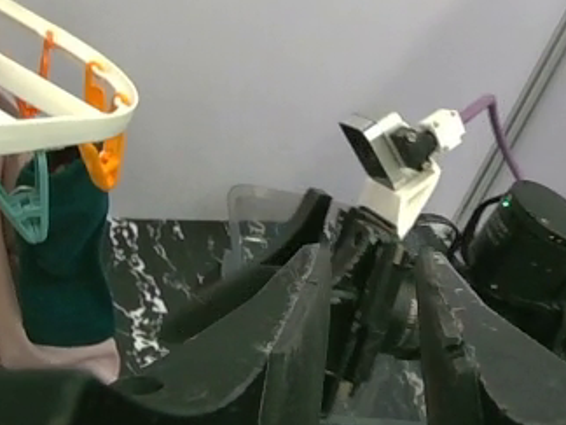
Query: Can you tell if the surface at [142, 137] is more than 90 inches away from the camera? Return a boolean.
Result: False
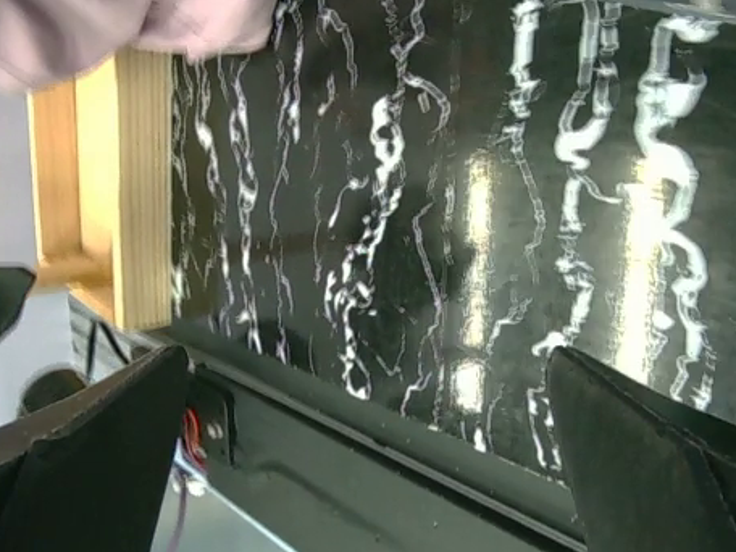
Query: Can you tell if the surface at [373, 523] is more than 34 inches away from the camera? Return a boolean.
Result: False
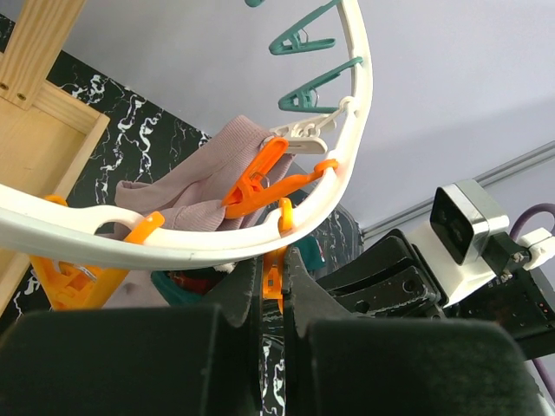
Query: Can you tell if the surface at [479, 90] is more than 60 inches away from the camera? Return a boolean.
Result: False
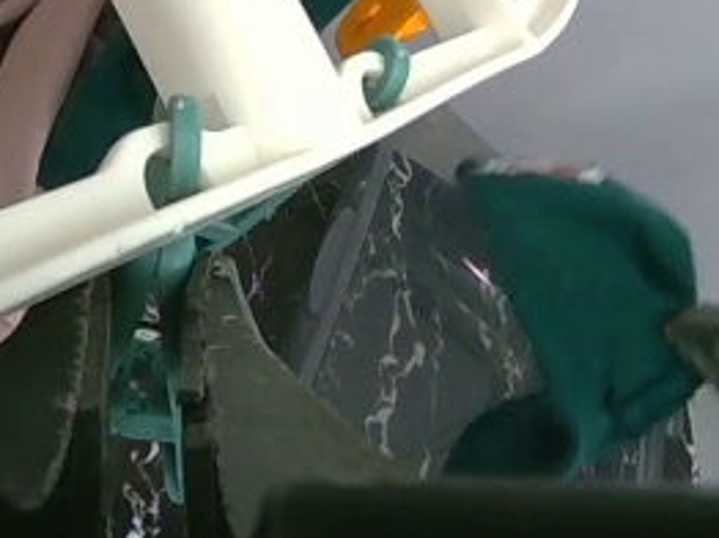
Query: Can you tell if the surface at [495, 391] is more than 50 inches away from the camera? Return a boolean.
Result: False
